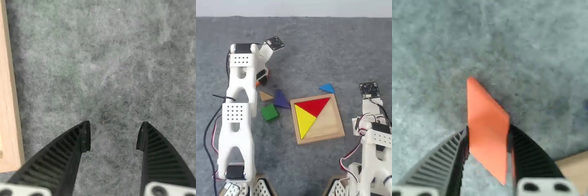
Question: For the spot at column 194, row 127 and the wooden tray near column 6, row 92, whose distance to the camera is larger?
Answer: The spot at column 194, row 127.

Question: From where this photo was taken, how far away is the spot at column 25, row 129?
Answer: About 0.134 metres.

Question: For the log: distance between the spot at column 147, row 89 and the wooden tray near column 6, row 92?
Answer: About 0.095 metres.

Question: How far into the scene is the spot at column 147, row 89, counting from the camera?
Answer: About 0.141 metres.

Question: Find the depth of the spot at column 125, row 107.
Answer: About 0.141 metres.

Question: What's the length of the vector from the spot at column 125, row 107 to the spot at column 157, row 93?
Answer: About 0.026 metres.

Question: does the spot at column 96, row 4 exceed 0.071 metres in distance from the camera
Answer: Yes.

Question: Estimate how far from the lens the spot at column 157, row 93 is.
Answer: About 0.143 metres.

